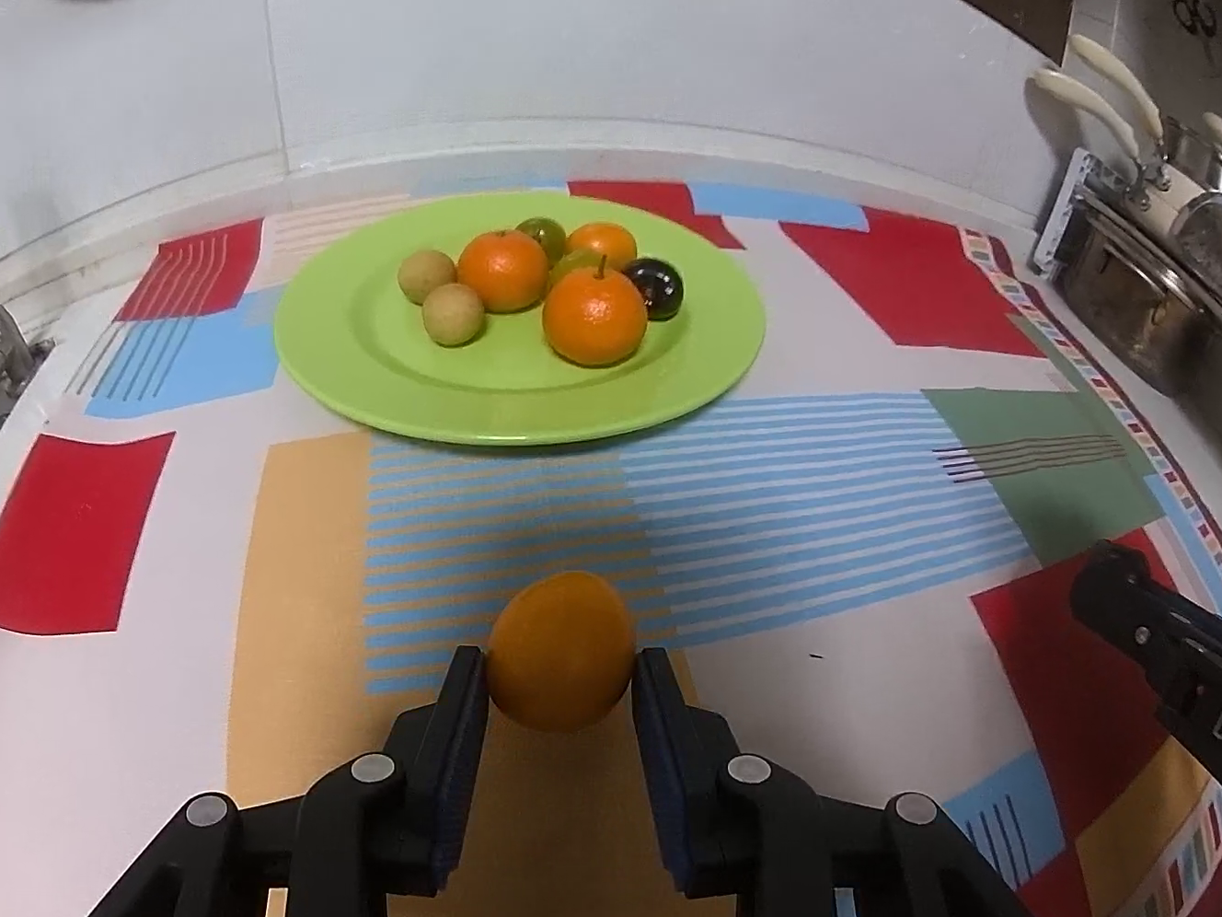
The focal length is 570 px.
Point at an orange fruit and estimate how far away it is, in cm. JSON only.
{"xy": [562, 649], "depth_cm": 10.8}
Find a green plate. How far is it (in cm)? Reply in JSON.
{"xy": [400, 382], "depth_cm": 19.8}
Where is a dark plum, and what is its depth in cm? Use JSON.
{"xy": [655, 289], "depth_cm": 22.5}
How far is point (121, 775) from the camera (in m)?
0.112
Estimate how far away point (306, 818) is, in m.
0.065
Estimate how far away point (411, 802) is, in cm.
7.4
